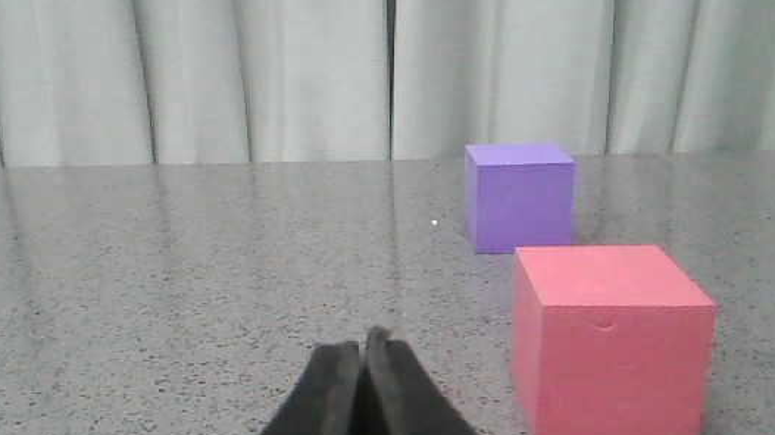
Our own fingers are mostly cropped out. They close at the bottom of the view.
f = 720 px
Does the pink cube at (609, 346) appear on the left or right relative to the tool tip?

right

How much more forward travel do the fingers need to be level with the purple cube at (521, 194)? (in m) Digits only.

0.332

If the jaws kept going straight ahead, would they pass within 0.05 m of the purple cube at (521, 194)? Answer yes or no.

no

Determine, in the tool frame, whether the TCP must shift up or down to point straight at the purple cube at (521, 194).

down

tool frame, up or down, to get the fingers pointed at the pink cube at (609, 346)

down

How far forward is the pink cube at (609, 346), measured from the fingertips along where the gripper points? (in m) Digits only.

0.130

